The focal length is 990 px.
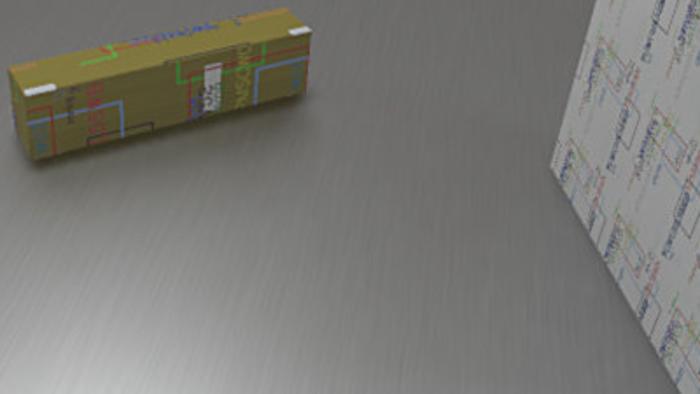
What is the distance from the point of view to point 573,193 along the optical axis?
0.601 meters

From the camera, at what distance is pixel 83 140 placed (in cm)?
59.3

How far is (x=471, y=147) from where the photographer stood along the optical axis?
2.095 feet

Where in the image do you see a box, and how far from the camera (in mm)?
(158, 81), 598 mm

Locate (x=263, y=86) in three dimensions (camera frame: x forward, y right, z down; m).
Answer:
(0.647, -0.056, -0.072)

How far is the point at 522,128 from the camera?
2.168 ft

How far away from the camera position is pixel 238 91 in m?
0.638

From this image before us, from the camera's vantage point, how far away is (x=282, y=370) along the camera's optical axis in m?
0.479

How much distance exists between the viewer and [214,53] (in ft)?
1.997

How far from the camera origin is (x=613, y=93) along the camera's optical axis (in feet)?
1.796

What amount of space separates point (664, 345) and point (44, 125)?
1.156 feet

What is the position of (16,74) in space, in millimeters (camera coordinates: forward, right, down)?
(568, -197, -73)

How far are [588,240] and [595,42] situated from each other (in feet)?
0.357
